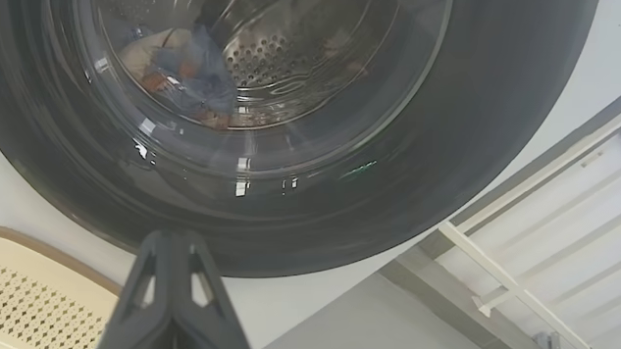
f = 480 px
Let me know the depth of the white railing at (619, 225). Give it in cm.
156.5cm.
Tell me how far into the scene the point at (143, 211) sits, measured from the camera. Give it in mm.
401mm.
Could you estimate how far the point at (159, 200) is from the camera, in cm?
40.3cm.
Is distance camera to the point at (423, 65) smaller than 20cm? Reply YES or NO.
NO.
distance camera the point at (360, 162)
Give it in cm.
43.1cm.
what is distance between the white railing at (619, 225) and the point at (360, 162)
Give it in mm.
1398mm.
